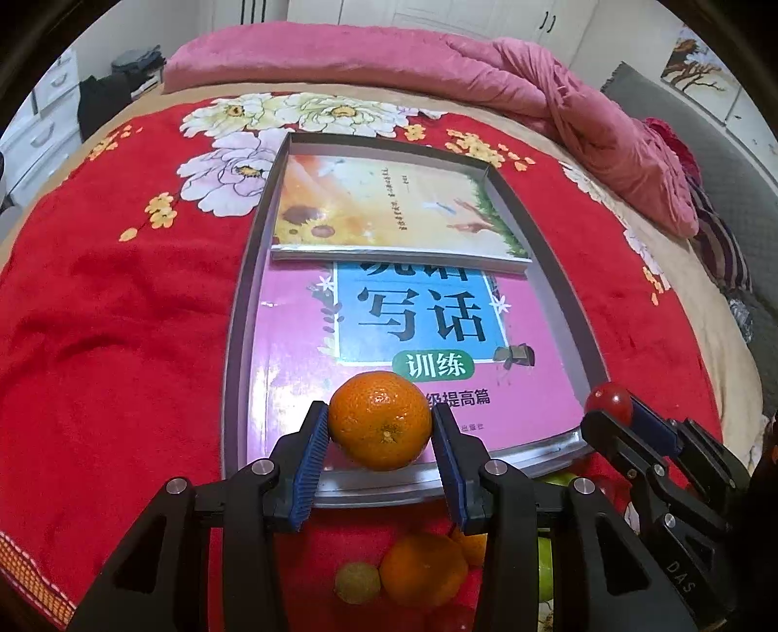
Operator: Looking at the picture, what's the actual width of the orange located at (379, 415)? Roughly is fine.
Robot: In reality, the orange located at (379, 415) is 41 millimetres wide.
